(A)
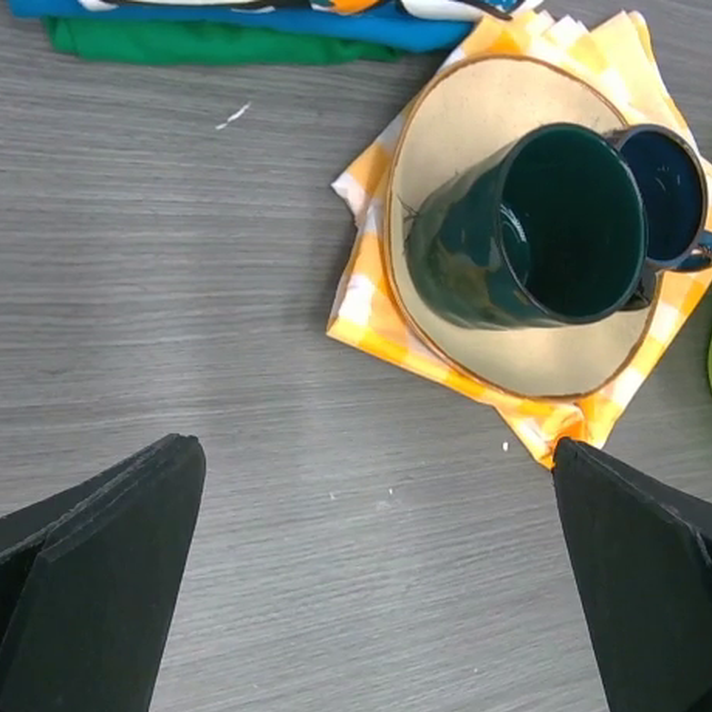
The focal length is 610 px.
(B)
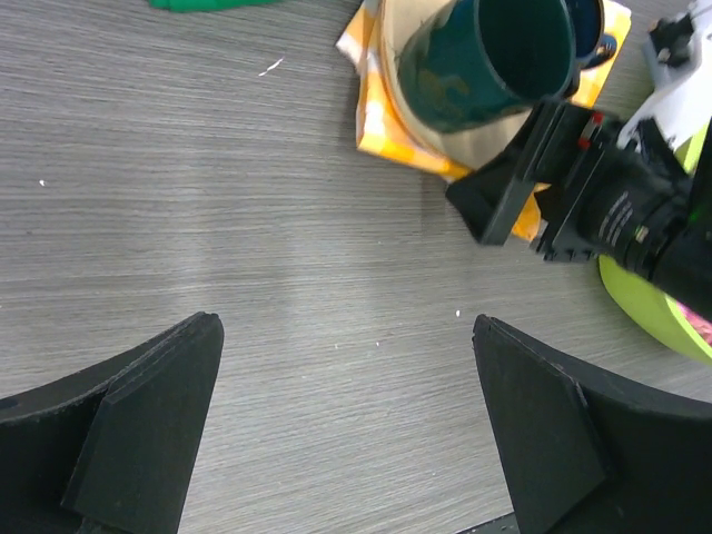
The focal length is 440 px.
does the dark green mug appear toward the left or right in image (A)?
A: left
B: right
B
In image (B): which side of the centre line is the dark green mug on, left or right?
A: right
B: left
A
